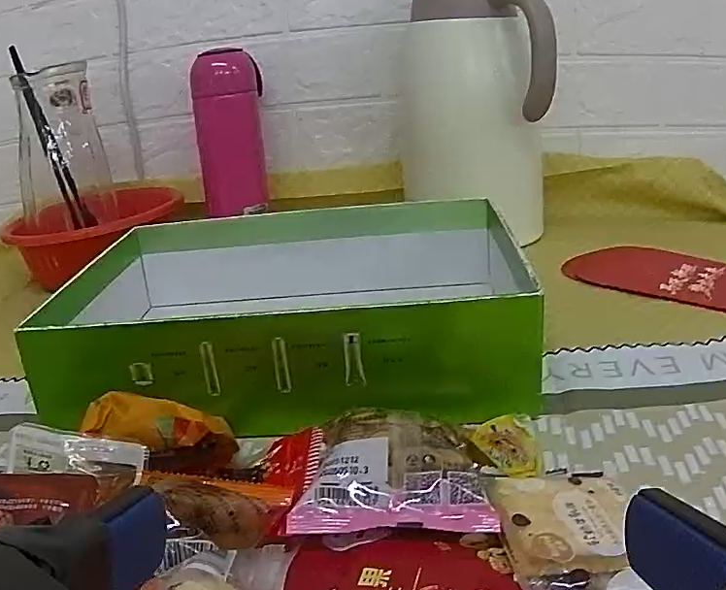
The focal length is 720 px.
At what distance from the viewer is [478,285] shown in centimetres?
55.6

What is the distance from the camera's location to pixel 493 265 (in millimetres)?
518

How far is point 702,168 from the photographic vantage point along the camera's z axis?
0.71m

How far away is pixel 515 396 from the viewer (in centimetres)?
36.2

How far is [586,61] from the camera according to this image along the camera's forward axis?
2.294 feet

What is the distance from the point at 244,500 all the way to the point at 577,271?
1.256ft

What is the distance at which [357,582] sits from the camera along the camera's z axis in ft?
0.79

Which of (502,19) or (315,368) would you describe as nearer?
(315,368)

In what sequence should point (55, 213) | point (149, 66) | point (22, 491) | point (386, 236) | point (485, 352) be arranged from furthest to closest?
point (149, 66)
point (55, 213)
point (386, 236)
point (485, 352)
point (22, 491)

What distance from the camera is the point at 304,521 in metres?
0.27

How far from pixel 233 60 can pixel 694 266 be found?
0.45 m

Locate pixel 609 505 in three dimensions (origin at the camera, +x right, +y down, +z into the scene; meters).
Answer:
(0.099, 0.085, 0.274)

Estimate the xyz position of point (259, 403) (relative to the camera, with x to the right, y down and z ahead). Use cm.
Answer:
(-5.4, 5.6, 36.9)

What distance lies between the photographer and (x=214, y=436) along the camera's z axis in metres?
0.32

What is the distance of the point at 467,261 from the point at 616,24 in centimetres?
33.9

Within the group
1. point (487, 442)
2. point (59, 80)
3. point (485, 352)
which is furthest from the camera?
point (59, 80)

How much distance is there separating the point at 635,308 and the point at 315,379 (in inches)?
10.15

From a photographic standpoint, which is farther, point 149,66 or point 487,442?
point 149,66

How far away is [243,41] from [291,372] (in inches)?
18.79

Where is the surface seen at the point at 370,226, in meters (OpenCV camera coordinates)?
(0.005, -0.052, 0.548)

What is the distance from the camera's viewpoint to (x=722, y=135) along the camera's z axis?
0.71m

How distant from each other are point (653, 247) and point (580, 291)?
11.8 cm

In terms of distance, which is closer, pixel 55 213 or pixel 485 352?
pixel 485 352
